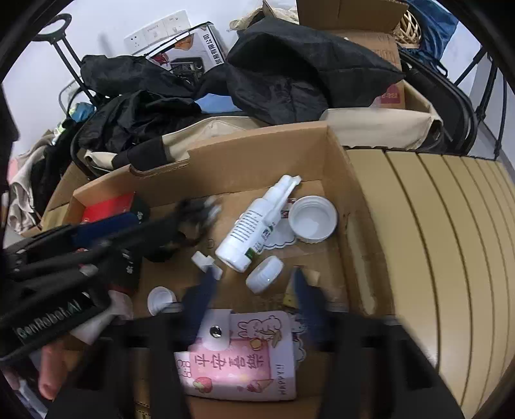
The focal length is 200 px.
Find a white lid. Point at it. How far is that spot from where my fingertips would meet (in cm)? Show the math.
Where the fingertips would meet: at (255, 273), depth ≈ 12.9 cm
White lid: at (269, 269), depth ≈ 14.3 cm
Ahead = object depth - fingertip depth = 14.3 - 12.9 = 1.4 cm
Right of the fingertips ≈ 1.0 cm
Down from the fingertips ≈ 0.1 cm
Straight-line distance = √(ahead² + right² + down²) = √(1.4² + 1.0² + 0.1²) = 1.7 cm
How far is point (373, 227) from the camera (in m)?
0.10
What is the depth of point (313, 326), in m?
0.07
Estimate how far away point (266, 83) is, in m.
0.20
